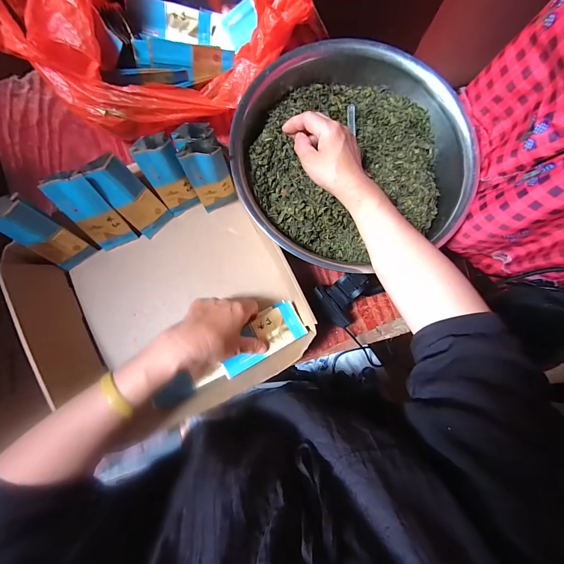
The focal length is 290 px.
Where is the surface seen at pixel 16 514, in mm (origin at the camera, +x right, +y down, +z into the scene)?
(-209, 183, 225)

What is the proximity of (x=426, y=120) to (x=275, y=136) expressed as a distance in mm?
236

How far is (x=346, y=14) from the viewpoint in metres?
0.62

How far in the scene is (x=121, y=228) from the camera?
42.5 centimetres

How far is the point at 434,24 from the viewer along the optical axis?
2.790ft

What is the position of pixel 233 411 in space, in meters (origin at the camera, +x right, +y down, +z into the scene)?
(-0.077, 0.206, 0.455)

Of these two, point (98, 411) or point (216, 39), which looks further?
point (216, 39)

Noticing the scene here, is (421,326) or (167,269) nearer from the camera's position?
(421,326)

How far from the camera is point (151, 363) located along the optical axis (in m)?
0.30

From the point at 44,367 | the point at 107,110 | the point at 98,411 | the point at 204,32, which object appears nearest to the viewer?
the point at 98,411

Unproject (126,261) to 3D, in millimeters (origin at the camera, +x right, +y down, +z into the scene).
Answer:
(-245, -33, 450)

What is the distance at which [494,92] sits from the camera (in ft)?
1.18

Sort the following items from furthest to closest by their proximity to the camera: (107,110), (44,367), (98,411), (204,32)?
(204,32)
(107,110)
(44,367)
(98,411)

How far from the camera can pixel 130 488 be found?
271 millimetres

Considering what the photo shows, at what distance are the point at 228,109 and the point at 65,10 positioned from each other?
22.0cm

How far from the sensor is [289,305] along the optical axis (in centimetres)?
43.3

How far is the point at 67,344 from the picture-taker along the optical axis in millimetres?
400

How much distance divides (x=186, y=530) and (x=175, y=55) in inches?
22.80

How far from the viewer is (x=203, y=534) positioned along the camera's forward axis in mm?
215

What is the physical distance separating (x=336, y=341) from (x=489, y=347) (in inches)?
8.68

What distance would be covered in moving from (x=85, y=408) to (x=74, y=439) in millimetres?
27

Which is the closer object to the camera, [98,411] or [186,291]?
[98,411]

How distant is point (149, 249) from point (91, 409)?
0.25m
